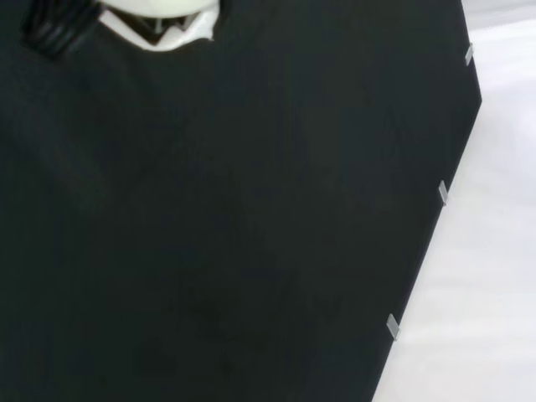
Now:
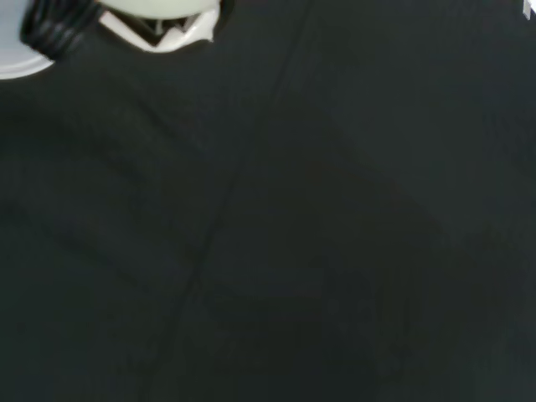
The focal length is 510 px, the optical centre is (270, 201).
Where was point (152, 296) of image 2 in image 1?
[68, 212]
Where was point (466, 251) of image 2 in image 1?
[349, 251]
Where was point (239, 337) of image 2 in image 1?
[138, 274]
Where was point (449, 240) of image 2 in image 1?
[339, 238]
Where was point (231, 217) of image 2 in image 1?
[165, 159]
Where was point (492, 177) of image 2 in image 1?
[391, 194]
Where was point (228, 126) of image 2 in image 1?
[189, 70]
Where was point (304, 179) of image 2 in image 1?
[241, 145]
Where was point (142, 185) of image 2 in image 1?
[91, 100]
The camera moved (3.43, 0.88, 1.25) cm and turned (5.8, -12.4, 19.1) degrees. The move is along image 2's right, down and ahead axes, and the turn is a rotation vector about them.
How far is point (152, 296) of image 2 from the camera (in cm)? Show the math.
In image 1: (68, 212)
Lens distortion: small
Corrected for the turn = (68, 212) rotated by (-5.8, 12.4, -19.1) degrees = (206, 306)
Shift in x = 206 - 152 = 54 px
Pixels from centre = 206 - 270 = -64 px
Depth = (focal length · move right - pixels from centre · move ahead) / shift = (510 · 3.43 - (-64) · 1.25) / 54 = (1749.3 - (-80)) / 54 = 1829.3 / 54 = 33.9 cm
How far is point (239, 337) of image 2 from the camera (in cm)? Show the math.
In image 1: (138, 274)
Lens distortion: small
Corrected for the turn = (138, 274) rotated by (-5.8, 12.4, -19.1) degrees = (287, 345)
Shift in x = 287 - 239 = 48 px
Pixels from centre = 287 - 270 = 17 px
Depth = (focal length · move right - pixels from centre · move ahead) / shift = (510 · 3.43 - 17 · 1.25) / 48 = (1749.3 - 21.25) / 48 = 1728.05 / 48 = 36.0 cm
